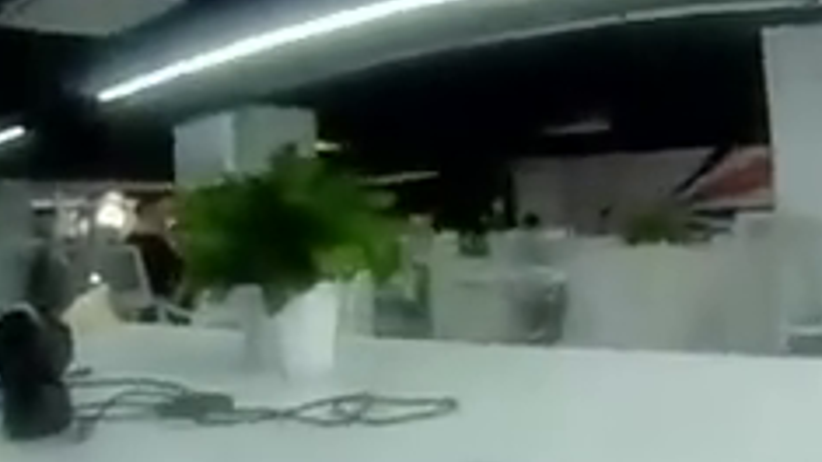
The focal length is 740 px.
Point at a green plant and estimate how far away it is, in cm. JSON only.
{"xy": [288, 229], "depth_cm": 97.5}
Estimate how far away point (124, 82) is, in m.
4.703
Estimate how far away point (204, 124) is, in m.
5.155
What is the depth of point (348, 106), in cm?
512.2
